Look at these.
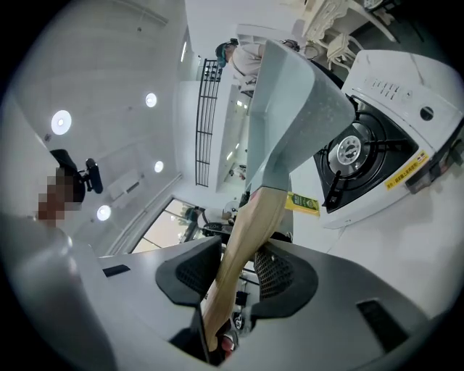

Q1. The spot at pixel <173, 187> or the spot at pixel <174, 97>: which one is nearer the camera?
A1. The spot at pixel <174, 97> is in front.

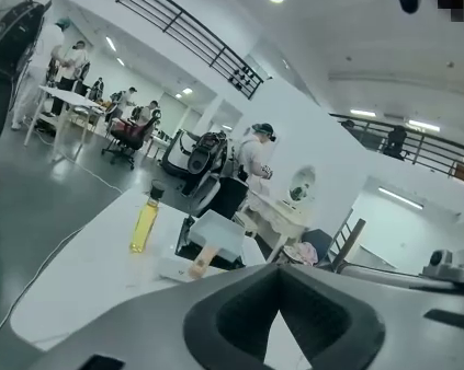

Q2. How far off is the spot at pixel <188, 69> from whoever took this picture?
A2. Estimated at 386 centimetres.

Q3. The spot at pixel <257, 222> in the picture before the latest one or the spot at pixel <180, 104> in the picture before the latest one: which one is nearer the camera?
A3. The spot at pixel <257, 222> in the picture before the latest one, I think.

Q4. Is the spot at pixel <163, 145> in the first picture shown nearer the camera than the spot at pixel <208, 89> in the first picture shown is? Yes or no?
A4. no

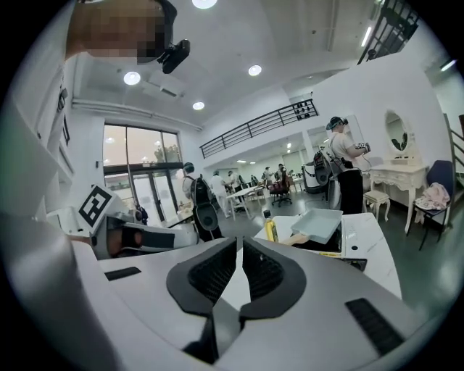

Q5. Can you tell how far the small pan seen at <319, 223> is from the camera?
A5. About 41 centimetres.

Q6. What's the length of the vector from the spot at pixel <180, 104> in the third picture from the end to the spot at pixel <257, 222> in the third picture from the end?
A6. Around 579 centimetres, point to point.

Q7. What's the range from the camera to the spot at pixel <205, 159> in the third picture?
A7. The depth is 590 centimetres.

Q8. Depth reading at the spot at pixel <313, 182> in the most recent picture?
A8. 323 centimetres or so.

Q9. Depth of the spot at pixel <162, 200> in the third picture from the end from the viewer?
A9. Approximately 482 centimetres.

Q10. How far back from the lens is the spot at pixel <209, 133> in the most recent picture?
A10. Somewhere near 554 centimetres.

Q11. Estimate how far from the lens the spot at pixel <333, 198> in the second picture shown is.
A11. It's 203 centimetres away.

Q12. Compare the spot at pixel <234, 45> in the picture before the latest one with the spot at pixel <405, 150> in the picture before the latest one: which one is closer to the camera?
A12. The spot at pixel <405, 150> in the picture before the latest one is closer.

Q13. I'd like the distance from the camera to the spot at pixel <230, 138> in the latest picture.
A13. Its depth is about 513 centimetres.

